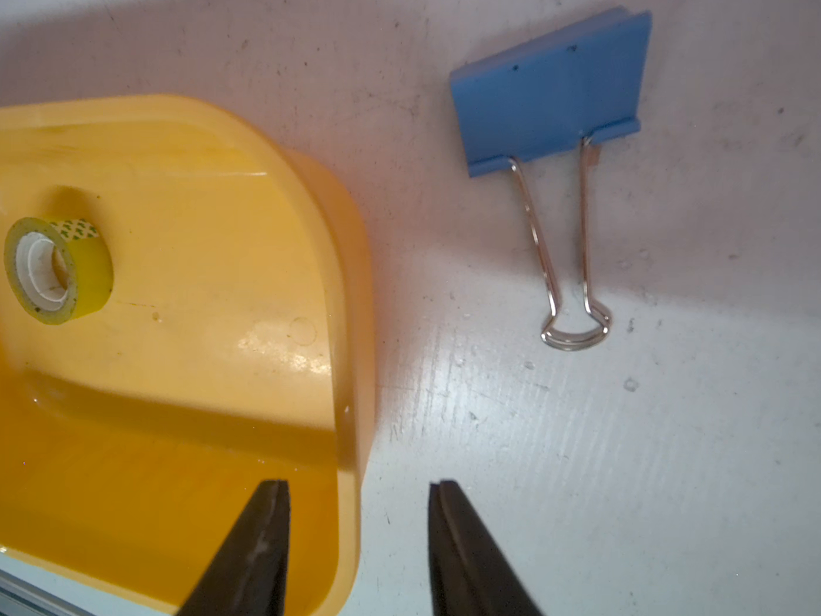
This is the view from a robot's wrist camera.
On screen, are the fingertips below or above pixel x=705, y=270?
In the image, the fingertips are below pixel x=705, y=270.
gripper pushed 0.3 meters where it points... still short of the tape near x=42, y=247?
Nope.
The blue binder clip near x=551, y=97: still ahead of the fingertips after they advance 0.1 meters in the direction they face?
Nope.
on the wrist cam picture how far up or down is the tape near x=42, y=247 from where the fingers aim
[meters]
Should be 0.015 meters up.
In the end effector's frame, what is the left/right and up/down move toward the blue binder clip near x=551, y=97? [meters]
Translate 0.051 meters to the right and 0.081 meters up.
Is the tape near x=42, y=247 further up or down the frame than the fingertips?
In the frame, the tape near x=42, y=247 appears further up.
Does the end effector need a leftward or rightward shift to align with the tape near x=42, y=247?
For the tape near x=42, y=247, it's left.
